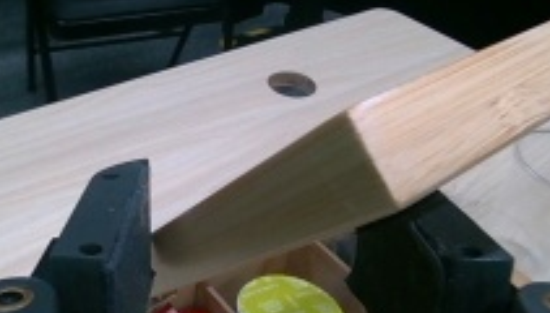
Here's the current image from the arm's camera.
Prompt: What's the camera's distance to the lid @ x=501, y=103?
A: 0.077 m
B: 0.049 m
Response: A: 0.077 m

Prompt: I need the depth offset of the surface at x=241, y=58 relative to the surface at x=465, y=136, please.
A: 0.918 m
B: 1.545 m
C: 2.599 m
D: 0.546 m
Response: D: 0.546 m

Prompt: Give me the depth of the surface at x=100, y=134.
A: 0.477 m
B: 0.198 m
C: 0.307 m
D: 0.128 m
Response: A: 0.477 m

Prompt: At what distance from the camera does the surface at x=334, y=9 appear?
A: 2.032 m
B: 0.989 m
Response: A: 2.032 m

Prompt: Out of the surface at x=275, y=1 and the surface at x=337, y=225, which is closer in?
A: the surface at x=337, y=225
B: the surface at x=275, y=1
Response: A: the surface at x=337, y=225

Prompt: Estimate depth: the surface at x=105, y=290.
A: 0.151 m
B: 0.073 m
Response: B: 0.073 m

